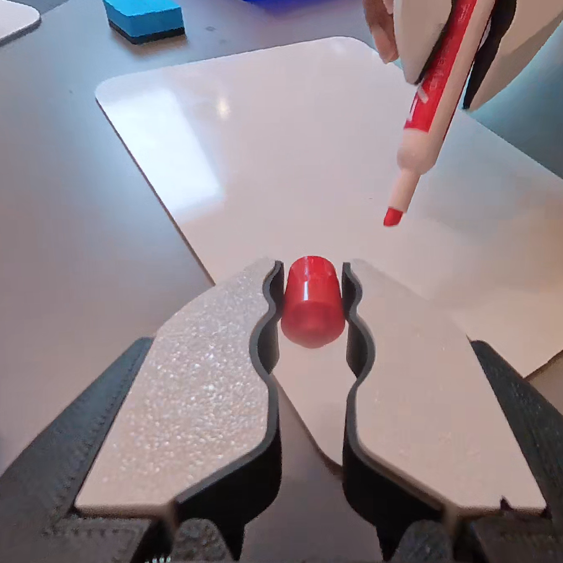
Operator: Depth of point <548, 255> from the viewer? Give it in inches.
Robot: Roughly 9.2 in from the viewpoint.
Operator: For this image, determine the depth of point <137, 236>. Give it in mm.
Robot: Somewhere near 235 mm.
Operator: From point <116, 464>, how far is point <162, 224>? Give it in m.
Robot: Roughly 0.185 m.
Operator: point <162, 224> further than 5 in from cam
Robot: yes
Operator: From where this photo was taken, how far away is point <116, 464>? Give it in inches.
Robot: That's 2.8 in.
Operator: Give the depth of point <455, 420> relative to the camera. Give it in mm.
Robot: 74 mm from the camera.
